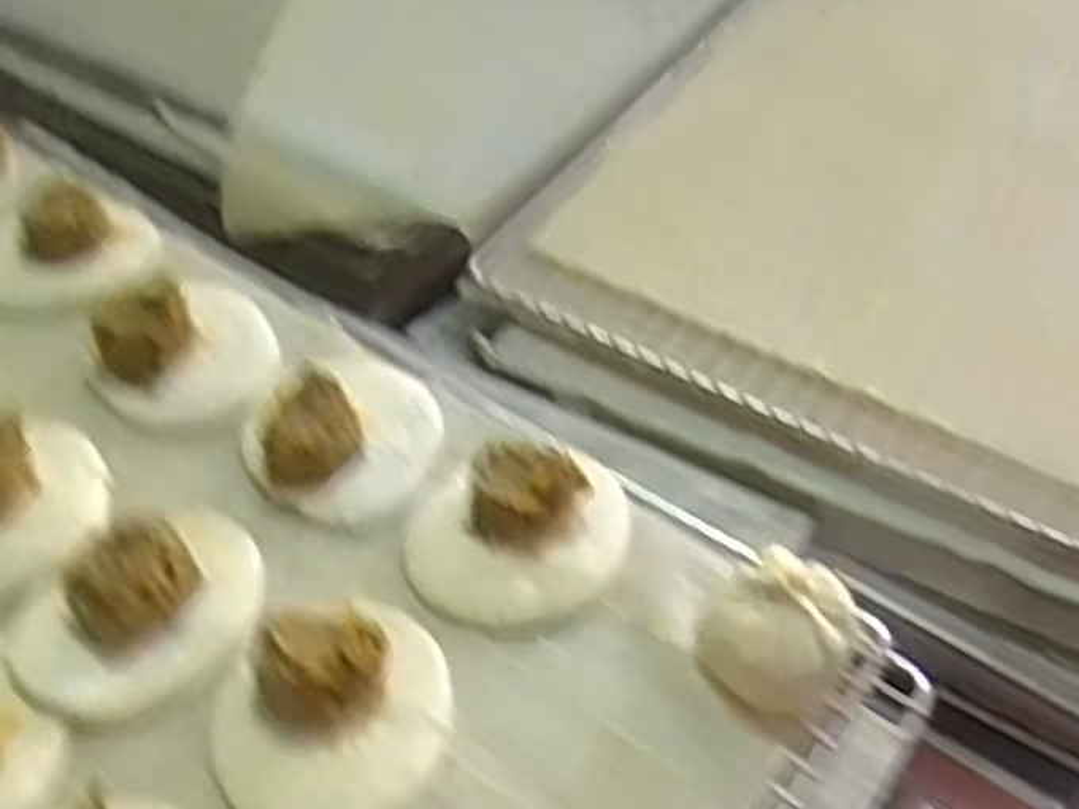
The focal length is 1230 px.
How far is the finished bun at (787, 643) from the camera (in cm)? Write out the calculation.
Edge pixels: (826, 567), (738, 699)
Actual span ≈ 5.9 cm
Apparent span = √((826 − 738)² + (699 − 567)²) = 159 px
Distance from the camera = focal length × actual span / apparent span = 1230 × 5.9 / 159 = 45.6 cm
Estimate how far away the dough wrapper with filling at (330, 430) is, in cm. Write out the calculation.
Edge pixels: (241, 437), (444, 437)
Actual span ≈ 8.7 cm
Apparent span = 444 − 241 = 203 px
Distance from the camera = focal length × actual span / apparent span = 1230 × 8.7 / 203 = 52.7 cm
